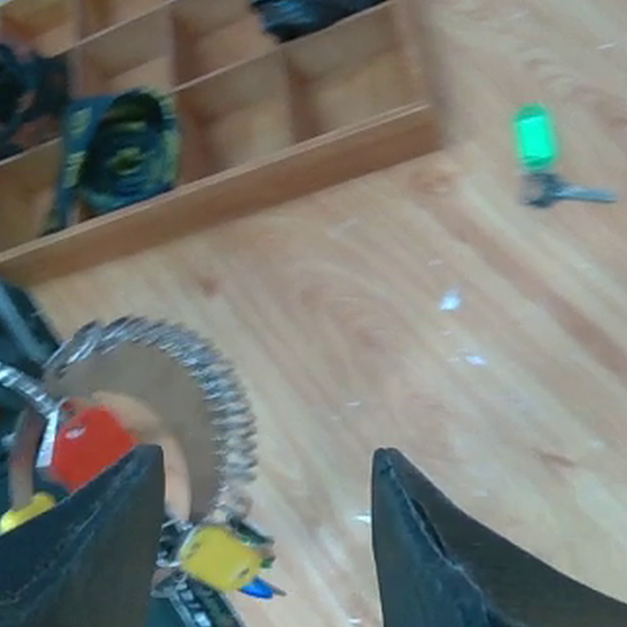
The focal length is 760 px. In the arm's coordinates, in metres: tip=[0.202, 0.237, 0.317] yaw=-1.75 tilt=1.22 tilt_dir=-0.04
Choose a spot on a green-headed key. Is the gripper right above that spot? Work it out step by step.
Green-headed key: pixel (534, 129)
Going straight down, the gripper lands at: (478, 570)
Offset right in the picture ≈ 0.055 m
Offset up in the picture ≈ 0.267 m
Picture right, in the arm's axes = (cos(yaw), sin(yaw)) = (cos(-1.75), sin(-1.75)) = (-0.178, -0.984)
Picture up, in the arm's axes = (-sin(yaw), cos(yaw)) = (0.984, -0.178)
Move = offset right × picture right + offset up × picture up = 0.055 × (-0.178, -0.984) + 0.267 × (0.984, -0.178) = (0.253, -0.102) m
New position = tip + move = (0.202, 0.237) + (0.253, -0.102) = (0.455, 0.135) m
Distance to move = √(0.253² + (-0.102)²) = 0.273 m
Lined up (within 0.02 m)? 0.273 ≥ 0.02, so no
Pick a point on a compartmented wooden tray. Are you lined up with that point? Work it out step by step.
Compartmented wooden tray: pixel (318, 110)
Going straight down, the gripper lands at: (478, 570)
Offset right in the picture ≈ -0.090 m
Offset up in the picture ≈ 0.320 m
Picture right, in the arm's axes = (cos(yaw), sin(yaw)) = (cos(-1.75), sin(-1.75)) = (-0.178, -0.984)
Picture up, in the arm's axes = (-sin(yaw), cos(yaw)) = (0.984, -0.178)
Move = offset right × picture right + offset up × picture up = -0.090 × (-0.178, -0.984) + 0.320 × (0.984, -0.178) = (0.331, 0.032) m
New position = tip + move = (0.202, 0.237) + (0.331, 0.032) = (0.533, 0.269) m
Distance to move = √(0.331² + 0.032²) = 0.333 m
Lined up (within 0.02 m)? 0.333 ≥ 0.02, so no
